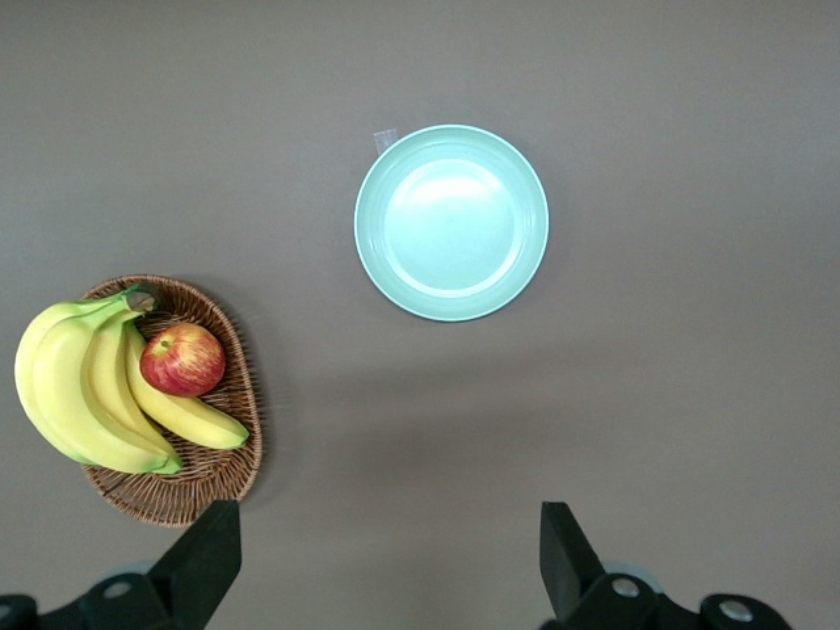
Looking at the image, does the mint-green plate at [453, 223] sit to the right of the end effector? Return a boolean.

true

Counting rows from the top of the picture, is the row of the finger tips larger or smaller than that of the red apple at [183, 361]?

The row number is larger for the finger tips.

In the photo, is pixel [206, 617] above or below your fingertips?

In the photo, pixel [206, 617] is below the fingertips.

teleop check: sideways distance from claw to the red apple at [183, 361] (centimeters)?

Approximately 22.2 centimeters to the left.

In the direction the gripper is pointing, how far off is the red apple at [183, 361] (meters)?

Something like 0.324 meters.

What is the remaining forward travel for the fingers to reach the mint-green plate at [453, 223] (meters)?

0.381 meters ahead.

